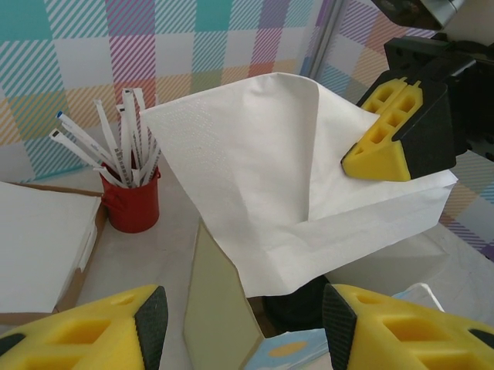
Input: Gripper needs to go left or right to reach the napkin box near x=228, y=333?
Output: left
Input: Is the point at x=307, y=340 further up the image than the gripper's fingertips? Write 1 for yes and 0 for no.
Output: 0
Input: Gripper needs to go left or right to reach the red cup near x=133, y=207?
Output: left
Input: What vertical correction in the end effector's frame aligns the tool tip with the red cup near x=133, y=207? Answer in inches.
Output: down 7.1
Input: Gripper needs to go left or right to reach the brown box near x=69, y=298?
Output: left
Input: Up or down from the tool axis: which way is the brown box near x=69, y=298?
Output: down
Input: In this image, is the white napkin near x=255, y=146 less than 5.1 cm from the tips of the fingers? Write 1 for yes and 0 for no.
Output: 0
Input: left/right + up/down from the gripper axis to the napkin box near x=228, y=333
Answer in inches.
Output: left 0.5, down 5.7
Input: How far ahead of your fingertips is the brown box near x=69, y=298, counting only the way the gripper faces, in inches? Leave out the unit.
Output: 9.2
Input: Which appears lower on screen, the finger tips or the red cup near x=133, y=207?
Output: the finger tips
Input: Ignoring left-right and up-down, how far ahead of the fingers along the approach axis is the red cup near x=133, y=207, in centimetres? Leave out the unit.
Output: 36.6
